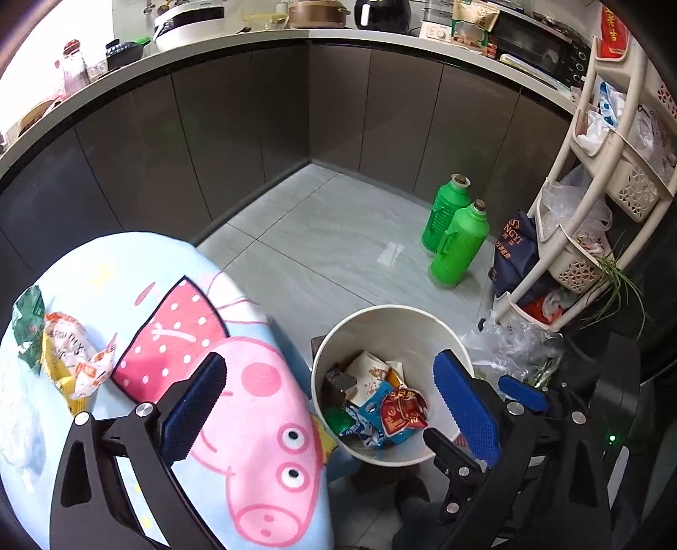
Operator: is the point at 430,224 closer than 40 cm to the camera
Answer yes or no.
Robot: No.
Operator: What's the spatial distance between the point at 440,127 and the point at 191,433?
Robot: 114.5 cm.
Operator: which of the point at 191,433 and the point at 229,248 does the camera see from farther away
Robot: The point at 229,248.
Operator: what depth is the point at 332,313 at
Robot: 85.5 cm.
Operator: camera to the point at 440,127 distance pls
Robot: 84.4 cm.
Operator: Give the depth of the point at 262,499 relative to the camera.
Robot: 12.3 cm.
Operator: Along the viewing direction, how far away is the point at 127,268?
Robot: 22.9 cm.
